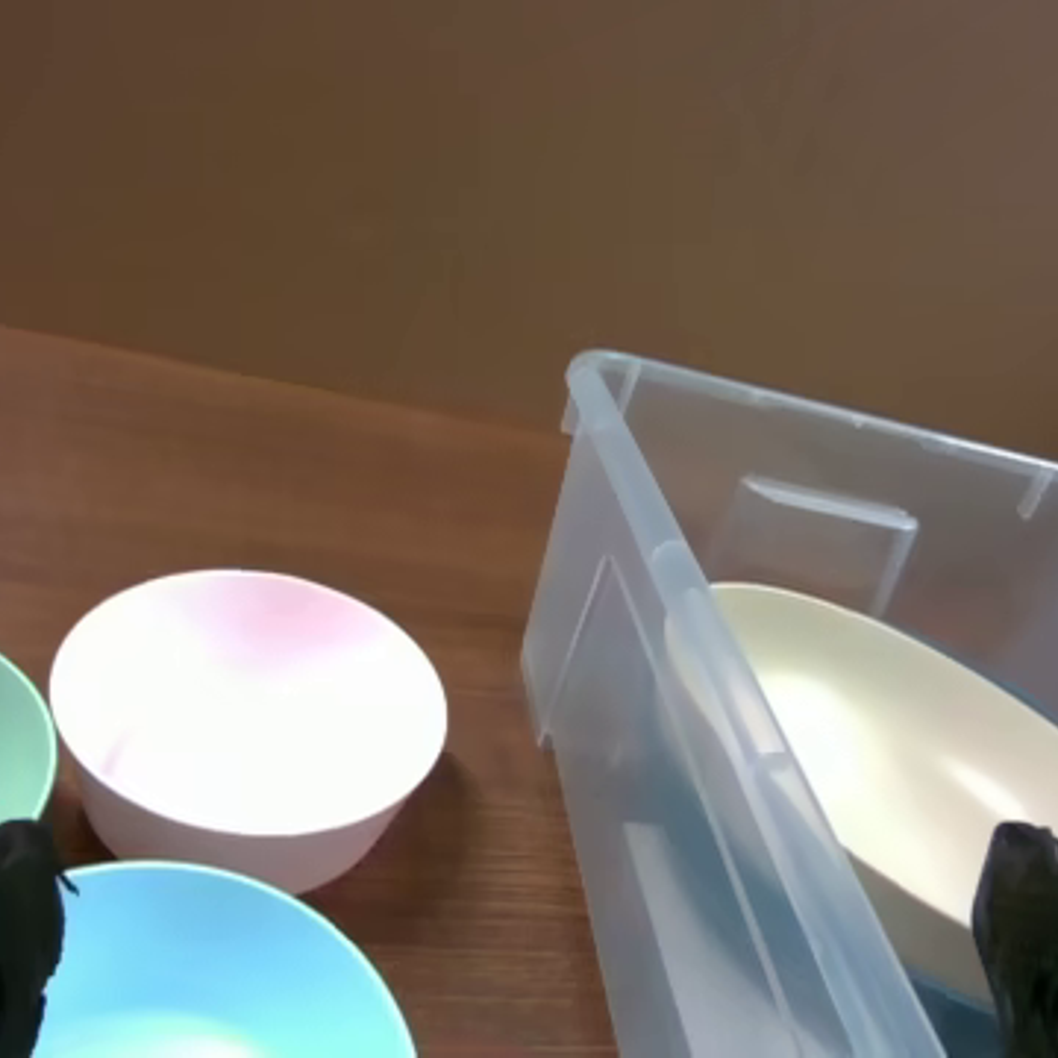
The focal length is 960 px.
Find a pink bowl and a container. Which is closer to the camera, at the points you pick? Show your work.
Pink bowl: pixel (245, 692), depth: about 34.4 cm
Container: pixel (736, 483), depth: about 41.9 cm
Depths: 34.4 < 41.9
Closer to the camera: pink bowl
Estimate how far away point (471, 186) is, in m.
0.556
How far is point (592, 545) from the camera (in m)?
0.343
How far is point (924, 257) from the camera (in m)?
0.620
